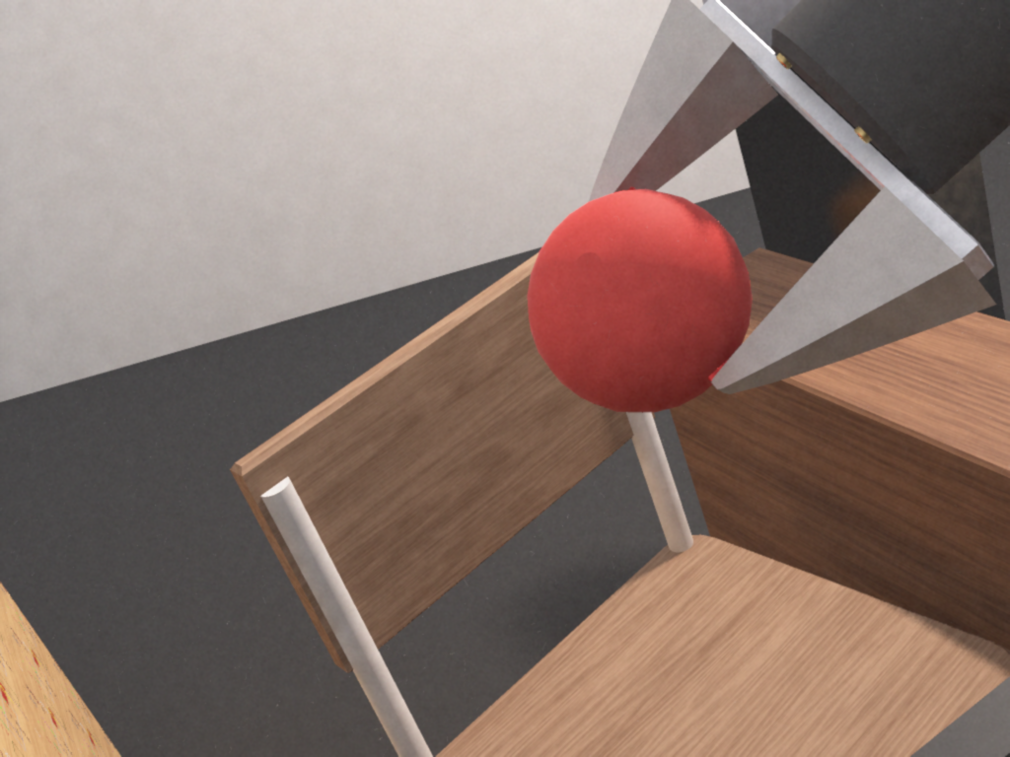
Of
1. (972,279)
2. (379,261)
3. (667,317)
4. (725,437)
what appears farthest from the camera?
(379,261)

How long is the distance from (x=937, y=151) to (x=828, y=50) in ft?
0.123

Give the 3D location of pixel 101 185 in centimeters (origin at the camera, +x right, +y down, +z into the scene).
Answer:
(-113.8, -54.3, 338.7)

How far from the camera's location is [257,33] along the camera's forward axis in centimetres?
313.9

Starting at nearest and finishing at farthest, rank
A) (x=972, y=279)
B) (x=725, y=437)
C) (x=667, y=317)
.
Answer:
1. (x=972, y=279)
2. (x=667, y=317)
3. (x=725, y=437)

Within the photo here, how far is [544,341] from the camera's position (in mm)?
333

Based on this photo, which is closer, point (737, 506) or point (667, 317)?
point (667, 317)

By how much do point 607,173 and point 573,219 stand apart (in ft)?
0.108

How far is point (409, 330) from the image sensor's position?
126.31 inches

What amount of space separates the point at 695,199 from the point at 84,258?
176.9cm

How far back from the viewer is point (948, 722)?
101.8 cm

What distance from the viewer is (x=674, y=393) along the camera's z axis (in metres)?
0.327

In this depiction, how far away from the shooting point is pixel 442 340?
107.7cm

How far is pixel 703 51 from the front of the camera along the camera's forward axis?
1.116 ft

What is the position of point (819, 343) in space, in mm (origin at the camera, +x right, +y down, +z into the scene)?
(80, -9, 307)

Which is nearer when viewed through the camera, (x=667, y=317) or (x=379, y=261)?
(x=667, y=317)

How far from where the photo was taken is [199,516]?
272.4cm

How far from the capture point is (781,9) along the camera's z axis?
1.362m

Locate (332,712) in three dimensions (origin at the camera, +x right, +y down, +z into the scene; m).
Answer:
(-0.287, 0.557, 2.005)

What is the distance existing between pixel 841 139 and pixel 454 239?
10.200 ft

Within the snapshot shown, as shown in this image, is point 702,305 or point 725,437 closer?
point 702,305

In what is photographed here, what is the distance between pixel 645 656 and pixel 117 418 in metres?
2.485

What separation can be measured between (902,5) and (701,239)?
0.075m
